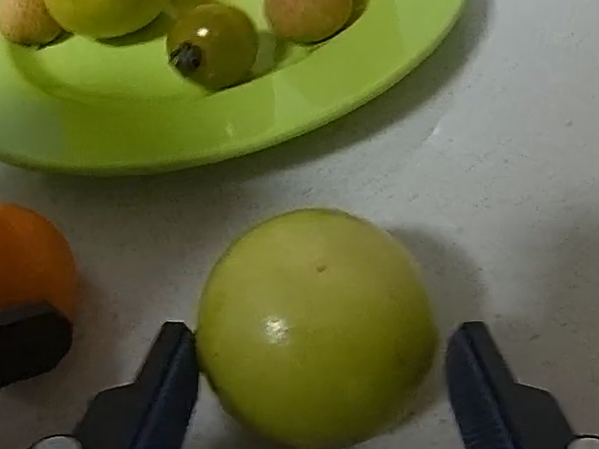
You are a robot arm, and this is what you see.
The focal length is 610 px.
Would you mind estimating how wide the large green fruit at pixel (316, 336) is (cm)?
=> 4.4 centimeters
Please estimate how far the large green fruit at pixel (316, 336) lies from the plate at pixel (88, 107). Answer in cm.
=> 12.3 centimeters
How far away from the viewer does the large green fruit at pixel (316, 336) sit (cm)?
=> 9.9 centimeters
